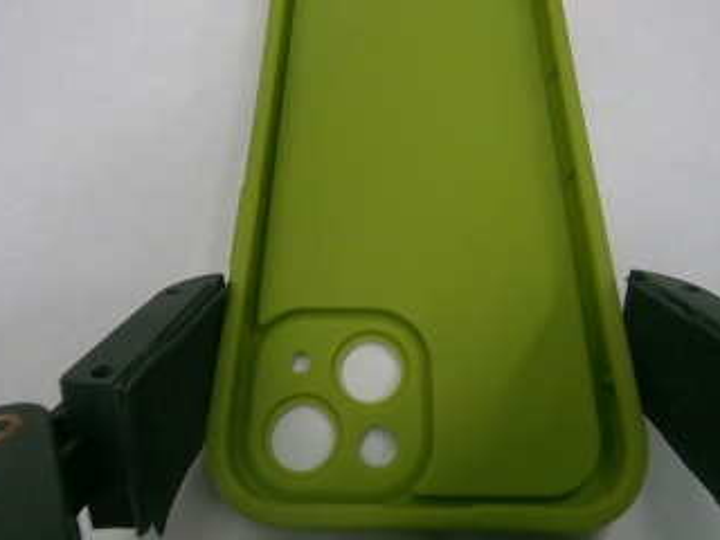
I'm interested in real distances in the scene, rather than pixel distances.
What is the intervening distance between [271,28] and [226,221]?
0.049 metres

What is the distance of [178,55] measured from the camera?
5.36 inches

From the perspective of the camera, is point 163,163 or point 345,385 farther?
point 163,163

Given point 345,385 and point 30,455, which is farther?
point 345,385

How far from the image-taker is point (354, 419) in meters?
0.085

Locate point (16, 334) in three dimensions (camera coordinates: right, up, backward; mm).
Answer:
(-74, -14, -106)

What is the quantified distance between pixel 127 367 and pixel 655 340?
79mm

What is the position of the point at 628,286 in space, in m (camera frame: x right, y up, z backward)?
(0.047, -0.003, -0.083)

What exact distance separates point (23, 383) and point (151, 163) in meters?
0.057

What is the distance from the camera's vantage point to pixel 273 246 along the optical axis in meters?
0.098

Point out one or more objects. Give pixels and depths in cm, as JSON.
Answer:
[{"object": "case", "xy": [426, 257], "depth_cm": 9.6}]

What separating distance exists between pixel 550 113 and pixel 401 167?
3.7cm

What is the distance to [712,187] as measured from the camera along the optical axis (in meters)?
0.117

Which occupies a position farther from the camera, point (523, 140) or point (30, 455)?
point (523, 140)

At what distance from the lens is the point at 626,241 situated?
0.369ft

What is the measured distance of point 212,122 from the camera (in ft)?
0.416

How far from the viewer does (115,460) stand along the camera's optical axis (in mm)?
62

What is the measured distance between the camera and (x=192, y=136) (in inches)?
4.93
